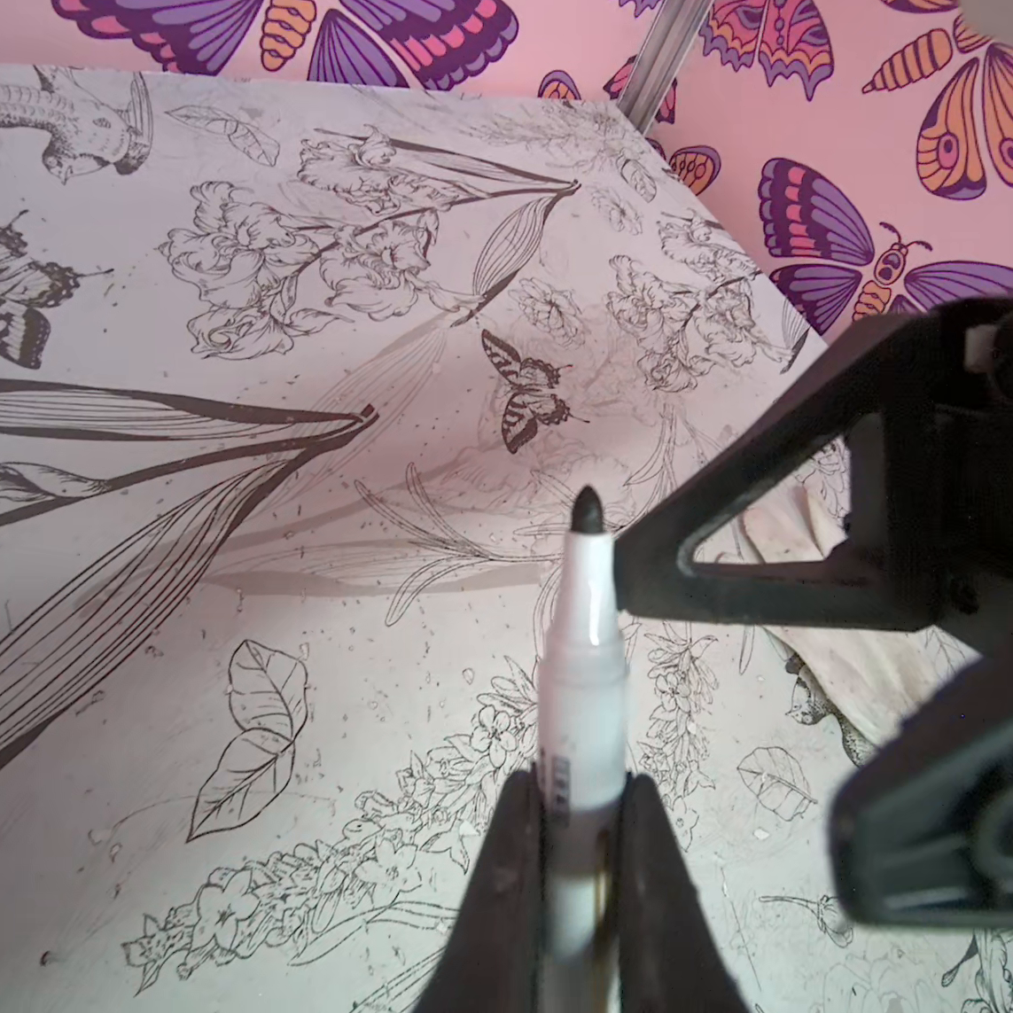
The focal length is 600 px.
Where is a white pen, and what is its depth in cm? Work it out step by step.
Pixel: (584, 667)
Edge pixels: (539, 750), (626, 750)
Apparent span = 626 - 539 = 87 px
Physical span ~ 1.2 cm
Distance = focal length * physical span / apparent span = 600 * 1.2 / 87 = 8.3 cm
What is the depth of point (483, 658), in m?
0.282
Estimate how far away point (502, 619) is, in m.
0.296
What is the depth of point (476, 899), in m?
0.066
